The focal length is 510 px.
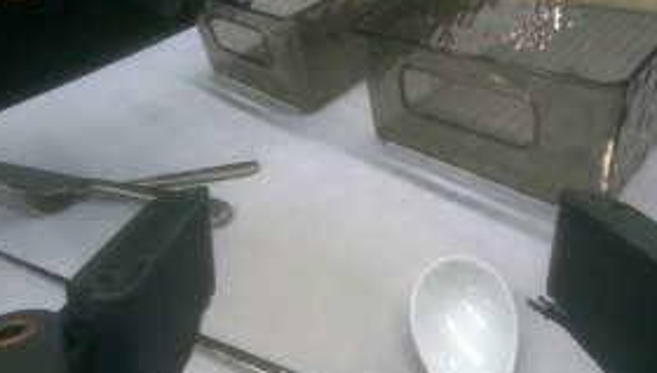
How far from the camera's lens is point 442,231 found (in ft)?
0.88

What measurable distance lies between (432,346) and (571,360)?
0.178 feet

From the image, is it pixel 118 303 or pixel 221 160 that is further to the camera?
pixel 221 160

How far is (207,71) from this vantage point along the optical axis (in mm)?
479

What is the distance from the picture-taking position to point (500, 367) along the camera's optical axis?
0.635ft

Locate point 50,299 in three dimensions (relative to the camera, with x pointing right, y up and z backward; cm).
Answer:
(-15.3, -6.2, -28.3)

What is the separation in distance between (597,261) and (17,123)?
0.51 metres

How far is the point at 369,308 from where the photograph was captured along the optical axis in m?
0.24

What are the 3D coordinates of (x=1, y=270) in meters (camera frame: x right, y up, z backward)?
(-0.199, -0.051, -0.310)

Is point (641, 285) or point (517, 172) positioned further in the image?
point (517, 172)

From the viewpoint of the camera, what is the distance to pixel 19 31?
999 mm

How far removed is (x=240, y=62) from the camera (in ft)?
1.38

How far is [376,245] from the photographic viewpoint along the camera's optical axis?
0.27 m

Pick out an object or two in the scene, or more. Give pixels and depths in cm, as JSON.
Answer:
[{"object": "white spoon", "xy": [465, 329], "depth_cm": 21.3}]

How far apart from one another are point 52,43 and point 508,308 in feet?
3.55

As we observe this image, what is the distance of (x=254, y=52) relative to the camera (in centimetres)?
39.4

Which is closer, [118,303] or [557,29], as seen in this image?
[118,303]

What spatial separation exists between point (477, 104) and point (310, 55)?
0.14 m
